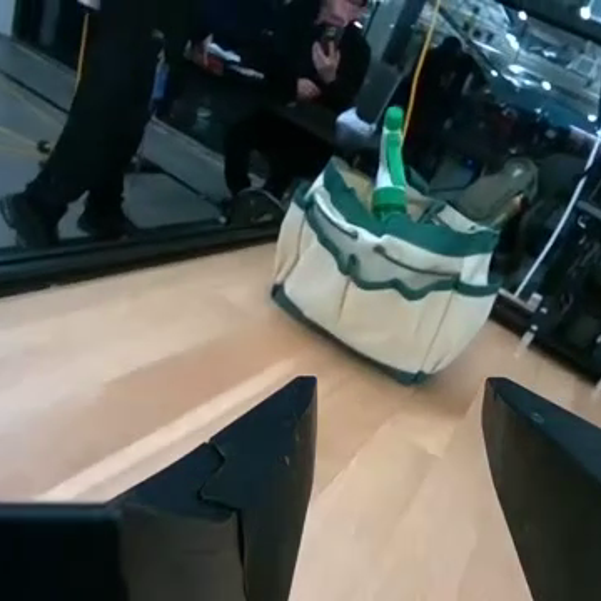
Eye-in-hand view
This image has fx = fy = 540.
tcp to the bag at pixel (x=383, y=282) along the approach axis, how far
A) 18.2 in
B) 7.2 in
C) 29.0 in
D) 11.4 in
D
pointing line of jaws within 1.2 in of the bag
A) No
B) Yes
A
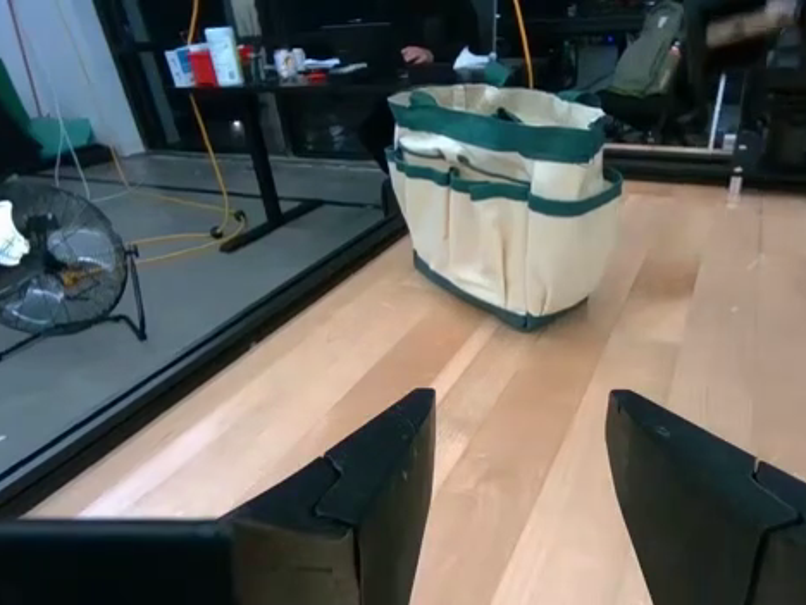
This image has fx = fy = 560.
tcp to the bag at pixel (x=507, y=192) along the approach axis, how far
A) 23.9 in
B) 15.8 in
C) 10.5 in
C
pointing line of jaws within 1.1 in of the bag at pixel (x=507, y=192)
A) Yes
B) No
A
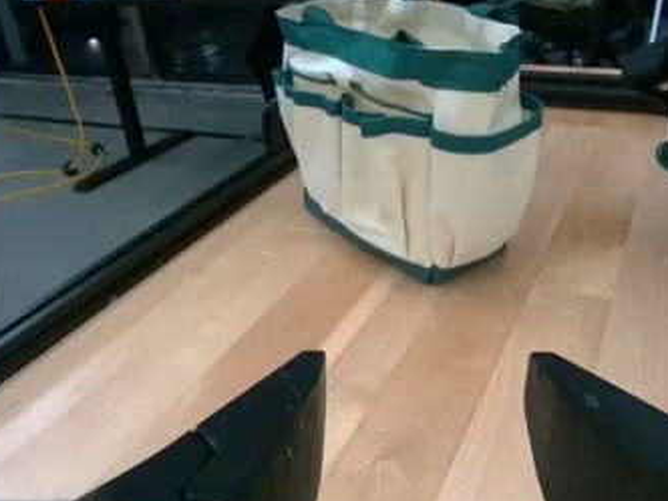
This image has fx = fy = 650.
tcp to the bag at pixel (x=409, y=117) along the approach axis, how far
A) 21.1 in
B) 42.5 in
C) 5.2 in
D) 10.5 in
D
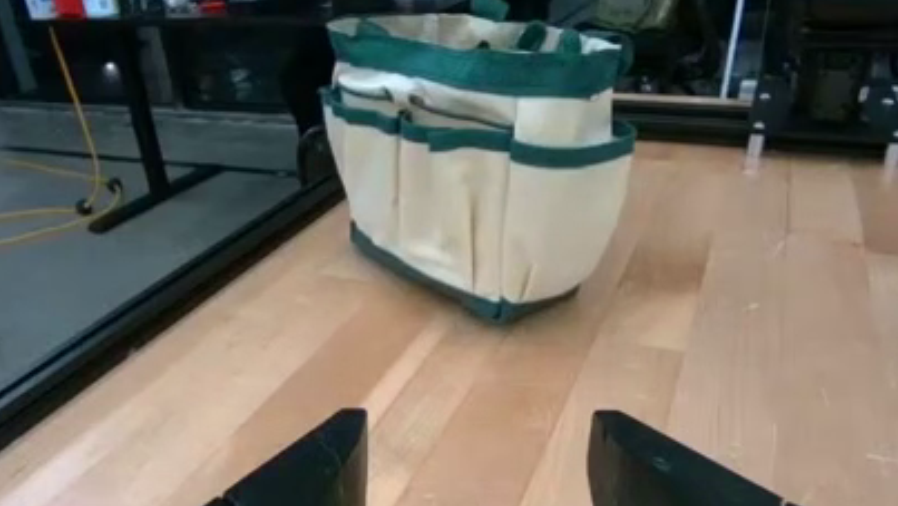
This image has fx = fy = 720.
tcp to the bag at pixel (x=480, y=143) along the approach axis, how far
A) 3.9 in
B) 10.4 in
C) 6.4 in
B
